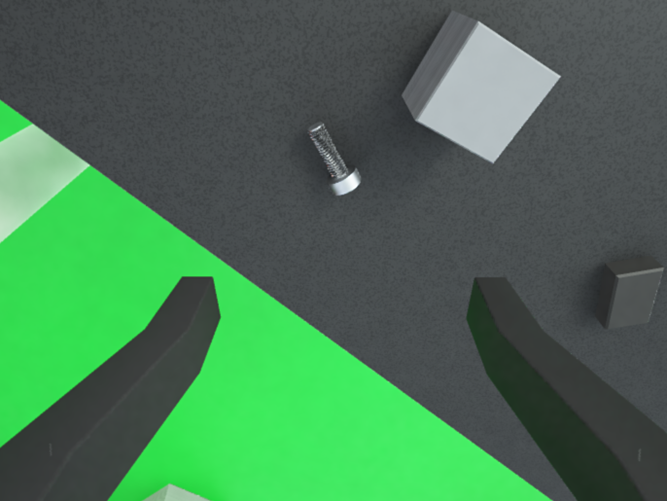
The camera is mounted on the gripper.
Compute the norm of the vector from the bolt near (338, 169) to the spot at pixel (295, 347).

103 centimetres.

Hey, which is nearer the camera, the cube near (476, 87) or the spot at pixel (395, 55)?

The cube near (476, 87).

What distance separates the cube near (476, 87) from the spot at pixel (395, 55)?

5 centimetres.

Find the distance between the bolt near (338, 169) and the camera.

24 centimetres.

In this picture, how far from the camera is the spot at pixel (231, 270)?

105 centimetres.

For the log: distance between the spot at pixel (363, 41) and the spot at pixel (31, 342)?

134 centimetres.

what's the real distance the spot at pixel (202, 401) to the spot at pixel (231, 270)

54 centimetres.

